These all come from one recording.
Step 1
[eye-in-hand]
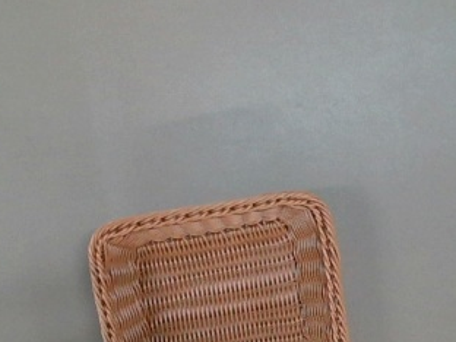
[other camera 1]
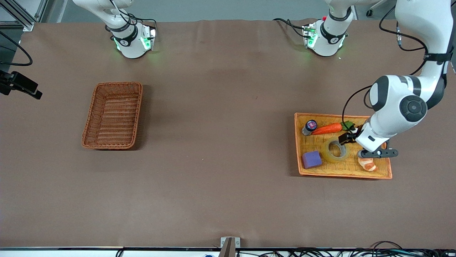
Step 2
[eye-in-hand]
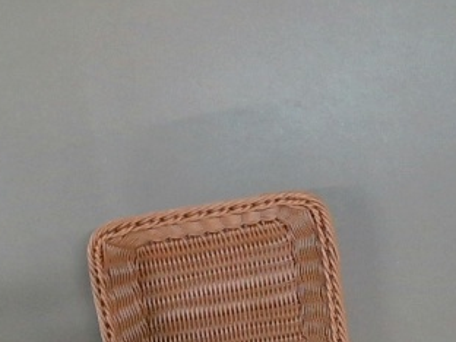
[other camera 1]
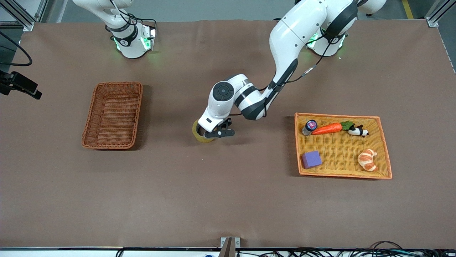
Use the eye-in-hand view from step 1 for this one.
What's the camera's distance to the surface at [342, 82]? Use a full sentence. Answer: The z-distance from the camera to the surface at [342, 82] is 0.61 meters.
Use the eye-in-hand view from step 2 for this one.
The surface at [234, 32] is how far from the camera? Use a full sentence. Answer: The surface at [234, 32] appears at a camera distance of 0.61 meters.
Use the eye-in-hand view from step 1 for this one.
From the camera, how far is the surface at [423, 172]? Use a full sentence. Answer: As far as I can tell, the surface at [423, 172] is 0.61 meters from the camera.
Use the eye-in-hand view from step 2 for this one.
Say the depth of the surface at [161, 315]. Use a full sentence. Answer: The surface at [161, 315] appears at a camera distance of 0.61 meters.
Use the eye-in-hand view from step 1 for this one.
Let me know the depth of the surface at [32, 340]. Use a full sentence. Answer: The surface at [32, 340] sits 0.62 meters from the camera.
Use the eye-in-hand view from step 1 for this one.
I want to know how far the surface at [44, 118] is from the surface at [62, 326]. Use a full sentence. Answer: The actual distance between the surface at [44, 118] and the surface at [62, 326] is close to 0.23 meters.
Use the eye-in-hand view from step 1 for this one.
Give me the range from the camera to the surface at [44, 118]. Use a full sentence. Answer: Along the camera's viewing axis, the surface at [44, 118] is 0.62 meters out.
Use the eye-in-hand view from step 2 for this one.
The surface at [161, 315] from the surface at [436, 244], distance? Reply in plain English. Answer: Straight-line distance, the surface at [161, 315] to the surface at [436, 244]: 0.31 meters.
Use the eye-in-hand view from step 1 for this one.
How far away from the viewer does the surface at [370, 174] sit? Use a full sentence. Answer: The camera sees the surface at [370, 174] at a depth of 0.61 meters.
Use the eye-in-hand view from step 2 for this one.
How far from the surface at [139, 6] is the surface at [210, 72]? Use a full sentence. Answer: The distance from the surface at [210, 72] to the surface at [139, 6] is 0.10 meters.
